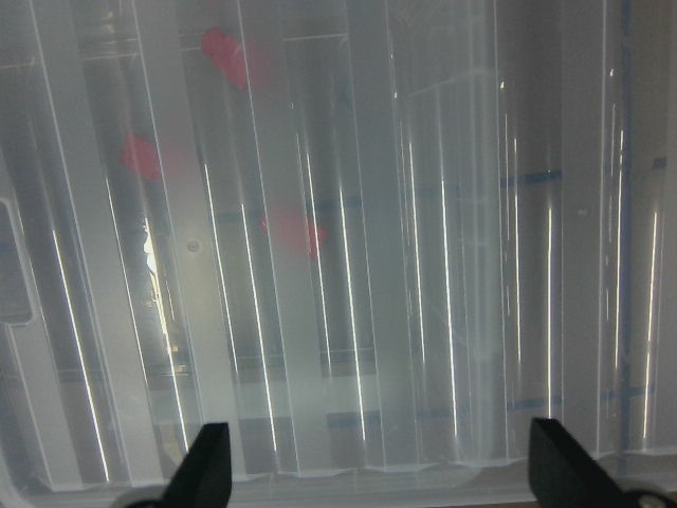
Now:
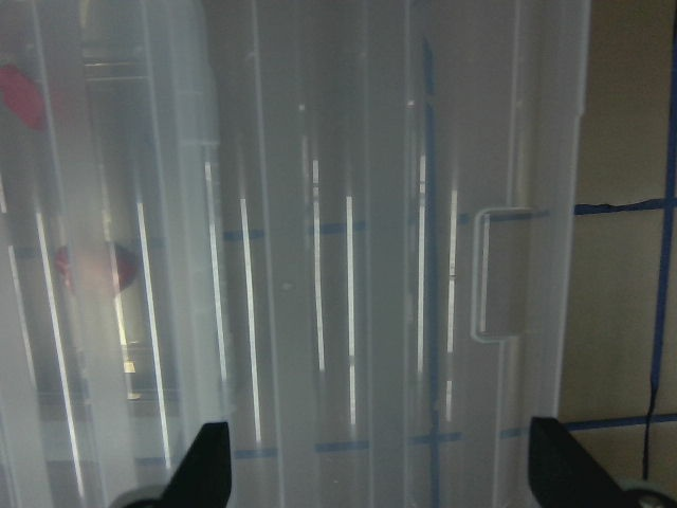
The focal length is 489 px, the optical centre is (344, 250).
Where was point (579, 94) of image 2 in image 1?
out of view
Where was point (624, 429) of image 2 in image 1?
out of view
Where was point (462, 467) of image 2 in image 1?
[654, 420]
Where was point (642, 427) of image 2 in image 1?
out of view
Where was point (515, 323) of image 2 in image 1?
out of view
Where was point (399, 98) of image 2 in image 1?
[598, 41]
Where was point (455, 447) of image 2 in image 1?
[647, 399]
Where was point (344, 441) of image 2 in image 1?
[534, 397]
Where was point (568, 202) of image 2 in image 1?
out of view
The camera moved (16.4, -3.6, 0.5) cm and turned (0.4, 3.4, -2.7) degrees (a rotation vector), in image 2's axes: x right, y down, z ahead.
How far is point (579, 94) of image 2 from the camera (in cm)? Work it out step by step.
Same point in image 1: out of view, so can't triangulate
Estimated depth ≈ 45.9 cm
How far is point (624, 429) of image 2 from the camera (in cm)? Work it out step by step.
Same point in image 1: out of view, so can't triangulate
Estimated depth ≈ 53.5 cm
